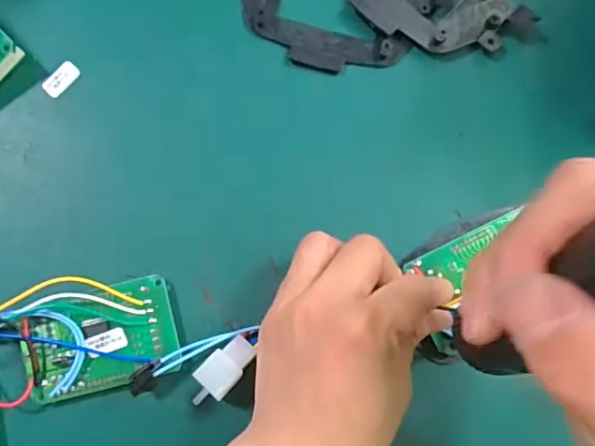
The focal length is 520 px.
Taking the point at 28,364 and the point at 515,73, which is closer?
the point at 28,364

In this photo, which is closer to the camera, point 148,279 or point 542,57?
point 148,279

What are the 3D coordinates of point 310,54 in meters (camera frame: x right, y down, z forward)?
(0.006, -0.088, 0.293)

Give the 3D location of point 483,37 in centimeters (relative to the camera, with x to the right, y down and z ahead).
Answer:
(9.6, -9.5, 29.2)

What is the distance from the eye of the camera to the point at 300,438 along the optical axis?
0.652 ft

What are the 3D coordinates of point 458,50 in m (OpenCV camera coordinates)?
(0.083, -0.089, 0.294)

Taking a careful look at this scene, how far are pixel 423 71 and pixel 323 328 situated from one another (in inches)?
6.62

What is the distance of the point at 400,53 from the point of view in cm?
29.6

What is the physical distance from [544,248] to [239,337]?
151mm

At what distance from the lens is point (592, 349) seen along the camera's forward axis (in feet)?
0.376

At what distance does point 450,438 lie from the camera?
260mm

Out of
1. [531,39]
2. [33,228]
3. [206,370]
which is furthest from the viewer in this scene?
[531,39]

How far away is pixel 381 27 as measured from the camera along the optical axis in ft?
0.949

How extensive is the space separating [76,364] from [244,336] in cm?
8.3

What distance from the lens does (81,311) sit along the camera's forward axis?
0.816 feet

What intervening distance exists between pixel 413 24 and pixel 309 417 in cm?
20.7

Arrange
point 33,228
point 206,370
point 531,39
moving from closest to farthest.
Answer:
point 206,370 < point 33,228 < point 531,39

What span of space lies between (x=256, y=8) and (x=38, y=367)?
0.216 m

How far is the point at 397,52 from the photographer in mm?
295

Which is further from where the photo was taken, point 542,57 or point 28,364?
point 542,57

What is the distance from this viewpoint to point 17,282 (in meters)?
0.263

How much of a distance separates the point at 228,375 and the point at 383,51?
0.609 feet

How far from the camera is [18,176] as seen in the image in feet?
0.879
